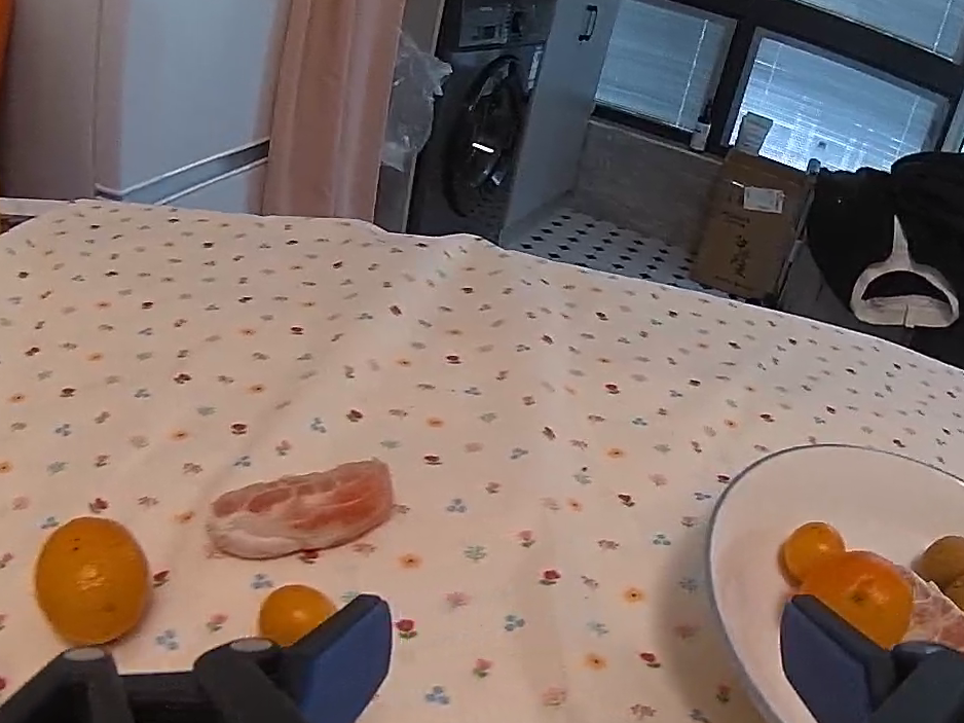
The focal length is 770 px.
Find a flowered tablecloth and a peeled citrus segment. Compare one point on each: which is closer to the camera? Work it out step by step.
Flowered tablecloth: pixel (495, 357), depth ≈ 39.5 cm
Peeled citrus segment: pixel (303, 506), depth ≈ 24.7 cm
Compare the depths: 24.7 < 39.5
Answer: peeled citrus segment
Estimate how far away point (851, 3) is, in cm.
228.9
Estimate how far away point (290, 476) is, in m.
0.283
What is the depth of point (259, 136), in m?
1.054
